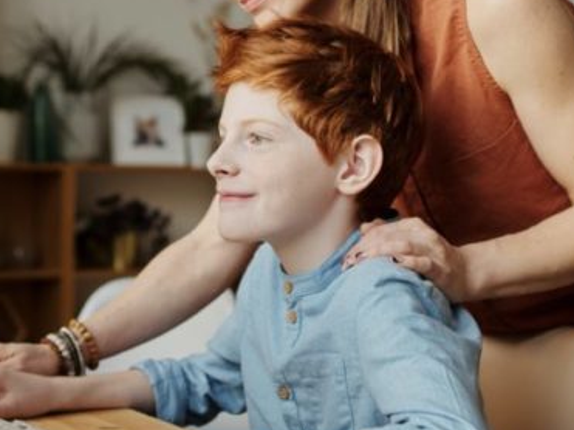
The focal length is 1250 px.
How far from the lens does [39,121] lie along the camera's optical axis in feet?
15.0

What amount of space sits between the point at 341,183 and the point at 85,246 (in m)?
3.75

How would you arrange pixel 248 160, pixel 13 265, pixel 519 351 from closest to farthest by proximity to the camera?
1. pixel 248 160
2. pixel 519 351
3. pixel 13 265

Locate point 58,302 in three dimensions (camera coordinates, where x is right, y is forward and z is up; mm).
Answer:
(-857, 4638, -328)

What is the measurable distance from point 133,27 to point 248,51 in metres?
3.92

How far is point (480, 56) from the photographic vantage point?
121cm

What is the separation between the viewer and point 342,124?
3.58 ft

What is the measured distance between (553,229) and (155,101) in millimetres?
3778

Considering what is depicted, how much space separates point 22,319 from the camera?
4.65 m

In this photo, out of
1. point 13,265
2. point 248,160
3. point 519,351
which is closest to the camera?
point 248,160

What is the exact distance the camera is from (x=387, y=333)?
96 centimetres

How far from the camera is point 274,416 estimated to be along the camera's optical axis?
118cm

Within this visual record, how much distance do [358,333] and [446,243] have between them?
0.12 metres

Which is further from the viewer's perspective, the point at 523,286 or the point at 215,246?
the point at 215,246

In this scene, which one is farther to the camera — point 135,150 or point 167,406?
point 135,150

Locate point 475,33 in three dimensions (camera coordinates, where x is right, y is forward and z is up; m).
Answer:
(0.18, 1.19, 0.17)

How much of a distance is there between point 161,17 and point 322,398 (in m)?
4.07

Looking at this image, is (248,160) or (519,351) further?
(519,351)

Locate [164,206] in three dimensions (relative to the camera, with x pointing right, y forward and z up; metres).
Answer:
(-0.50, 5.12, 0.03)

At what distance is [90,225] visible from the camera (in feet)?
15.6

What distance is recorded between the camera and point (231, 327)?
134 cm

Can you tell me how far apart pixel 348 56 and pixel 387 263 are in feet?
0.69

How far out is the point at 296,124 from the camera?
3.57 feet
